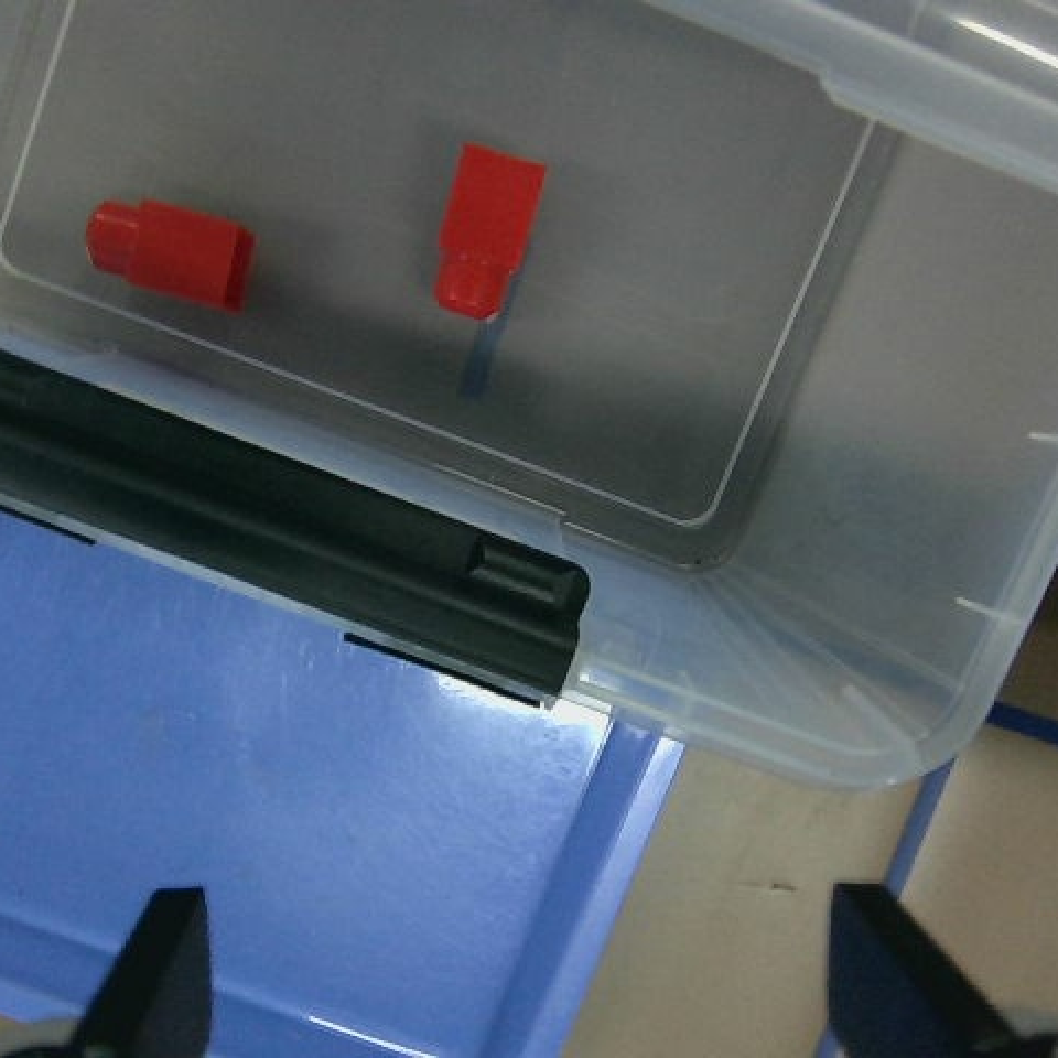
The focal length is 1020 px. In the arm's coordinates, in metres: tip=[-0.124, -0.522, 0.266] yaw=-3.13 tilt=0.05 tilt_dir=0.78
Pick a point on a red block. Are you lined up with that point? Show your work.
Red block: at (190, 254)
Where the gripper would land: (507, 711)
Error right in the image ≈ -0.111 m
Error up in the image ≈ 0.129 m
Image right, in the arm's axes = (cos(yaw), sin(yaw)) = (cos(-3.13), sin(-3.13)) = (-1.000, -0.012)
Image up, in the arm's axes = (-sin(yaw), cos(yaw)) = (0.012, -1.000)
Move = error right × image right + error up × image up = -0.111 × (-1.000, -0.012) + 0.129 × (0.012, -1.000) = (0.113, -0.128) m
Goal = tip + move = (-0.124, -0.522) + (0.113, -0.128) = (-0.011, -0.650) m
Length of the move = √(0.113² + (-0.128)²) = 0.171 m
Lined up (within 0.02 m)? 0.171 ≥ 0.02, so no
